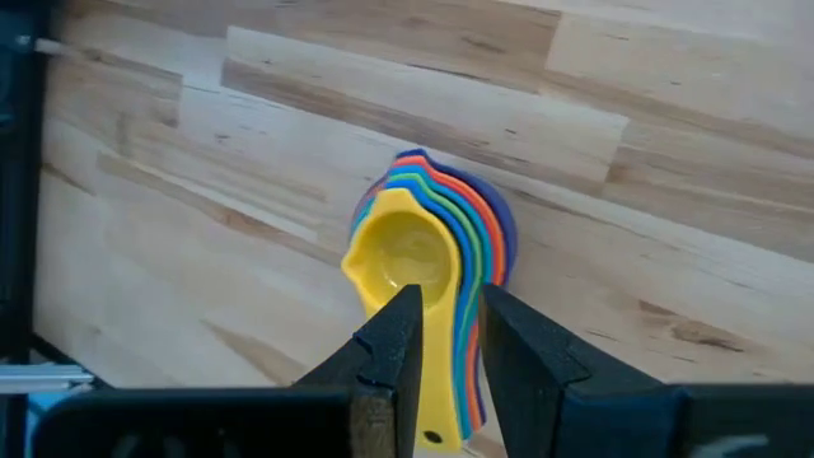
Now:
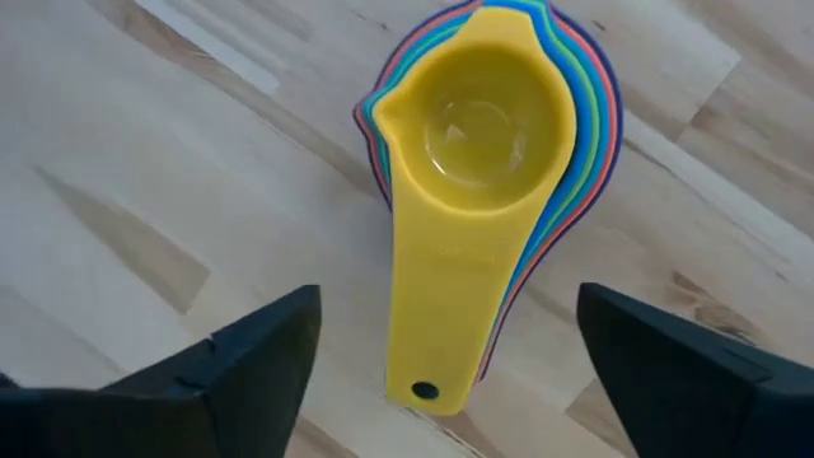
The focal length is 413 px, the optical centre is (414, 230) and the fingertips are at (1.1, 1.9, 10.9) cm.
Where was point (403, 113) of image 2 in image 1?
[365, 259]
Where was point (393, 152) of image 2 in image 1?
[359, 288]
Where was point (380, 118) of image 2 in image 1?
[347, 270]
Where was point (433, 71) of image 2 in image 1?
[369, 232]
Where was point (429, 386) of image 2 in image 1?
[433, 433]
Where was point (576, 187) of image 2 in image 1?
[475, 283]
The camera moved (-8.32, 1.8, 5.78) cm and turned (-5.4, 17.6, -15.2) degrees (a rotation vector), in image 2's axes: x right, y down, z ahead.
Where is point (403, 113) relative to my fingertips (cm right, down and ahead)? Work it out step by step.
Same point in image 1: (365, 259)
Lens distortion: small
With the camera's turn undone = (365, 259) rotated by (5.4, -17.6, 15.2) degrees = (227, 188)
Disparity in x = 227 - 403 = -176 px
Pixels from centre = 227 - 414 = -187 px
Depth = (focal length * move right - pixels from centre * move ahead) / disparity = (413 * (-8.32) - (-187) * 5.78) / (-176) = (-3436.16 - (-1080.86)) / (-176) = -2355.3 / (-176) = 13.4 cm
Right of the camera = (x - centre x) * depth / focal length = (403 - 414) * 13.4 / 413 = -0.4 cm
Down from the camera = (y - centre y) * depth / focal length = (113 - 230) * 13.4 / 413 = -3.8 cm
From the fingertips = (right, down, depth) - fingertips = (-0.4, -3.8, 13.4) - (1.1, 1.9, 10.9) = (-1.5, -5.7, 2.5) cm
Between the fingers? no
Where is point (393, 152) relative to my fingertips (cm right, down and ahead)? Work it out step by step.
Same point in image 1: (359, 288)
Lens distortion: small
With the camera's turn undone = (359, 288) rotated by (5.4, -17.6, 15.2) degrees = (212, 217)
Disparity in x = 212 - 393 = -181 px
Pixels from centre = 212 - 414 = -202 px
Depth = (focal length * move right - pixels from centre * move ahead) / disparity = (413 * (-8.32) - (-202) * 5.78) / (-181) = (-3436.16 - (-1167.56)) / (-181) = -2268.6 / (-181) = 12.5 cm
Right of the camera = (x - centre x) * depth / focal length = (393 - 414) * 12.5 / 413 = -0.6 cm
Down from the camera = (y - centre y) * depth / focal length = (152 - 230) * 12.5 / 413 = -2.4 cm
From the fingertips = (right, down, depth) - fingertips = (-0.6, -2.4, 12.5) - (1.1, 1.9, 10.9) = (-1.7, -4.3, 1.6) cm
Between the fingers? no
